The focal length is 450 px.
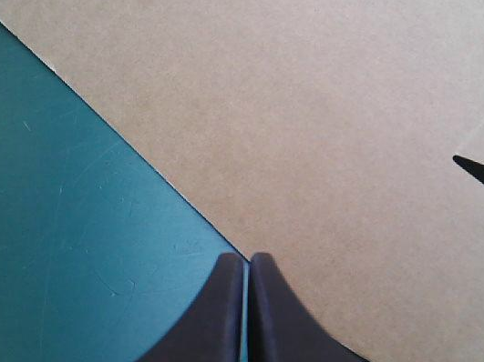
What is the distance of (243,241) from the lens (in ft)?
0.710

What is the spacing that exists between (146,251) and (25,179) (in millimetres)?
81

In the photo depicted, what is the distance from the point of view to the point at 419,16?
220 millimetres

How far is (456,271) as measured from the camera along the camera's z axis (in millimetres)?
191

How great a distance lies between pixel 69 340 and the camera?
21.7 cm

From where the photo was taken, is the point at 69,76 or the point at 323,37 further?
the point at 69,76

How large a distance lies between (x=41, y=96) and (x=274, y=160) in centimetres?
15.0

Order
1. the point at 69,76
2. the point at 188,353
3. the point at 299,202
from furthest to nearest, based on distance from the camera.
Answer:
the point at 69,76 → the point at 299,202 → the point at 188,353

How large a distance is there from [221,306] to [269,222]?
0.125 m

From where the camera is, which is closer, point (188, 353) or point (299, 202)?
point (188, 353)

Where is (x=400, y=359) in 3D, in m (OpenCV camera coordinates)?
(0.064, 0.073, 0.188)

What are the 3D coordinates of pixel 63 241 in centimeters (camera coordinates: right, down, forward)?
(-9.3, 3.1, 23.6)

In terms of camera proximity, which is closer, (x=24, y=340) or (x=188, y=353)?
(x=188, y=353)

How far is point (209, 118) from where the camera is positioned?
0.783ft

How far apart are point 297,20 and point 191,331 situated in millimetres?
195

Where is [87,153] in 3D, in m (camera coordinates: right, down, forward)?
(-0.088, -0.016, 0.255)

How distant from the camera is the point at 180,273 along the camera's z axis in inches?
8.95

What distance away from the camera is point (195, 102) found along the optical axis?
9.58 inches

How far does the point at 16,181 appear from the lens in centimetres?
25.0

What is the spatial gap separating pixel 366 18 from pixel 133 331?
0.192 meters

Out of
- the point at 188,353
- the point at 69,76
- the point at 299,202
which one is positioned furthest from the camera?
the point at 69,76

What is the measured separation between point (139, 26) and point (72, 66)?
4.7 cm

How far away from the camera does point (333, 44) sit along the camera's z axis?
0.749ft
